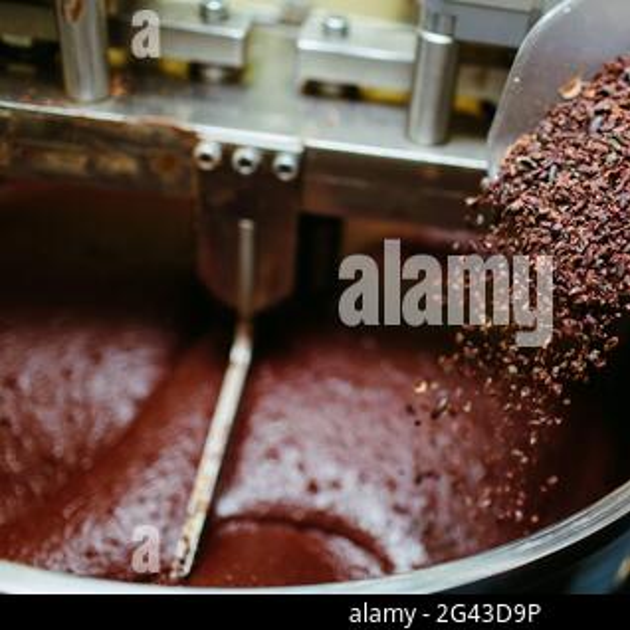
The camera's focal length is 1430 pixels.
Checking: how far is the metal support rod @ (222, 407) from the spot at (288, 341)? Give it in centimeters. Round it. Approx. 8 cm
How much distance separates the camera from the metal support rod @ (222, 407)? Give it in centimeters. Round it. Approx. 81 cm
What's the distance to the spot at (537, 462) from the camera position? Give it in centimeters. Round it. Approx. 80 cm
Depth estimate for the spot at (339, 121), please. Give it in centimeters. Round it. Approx. 79 cm
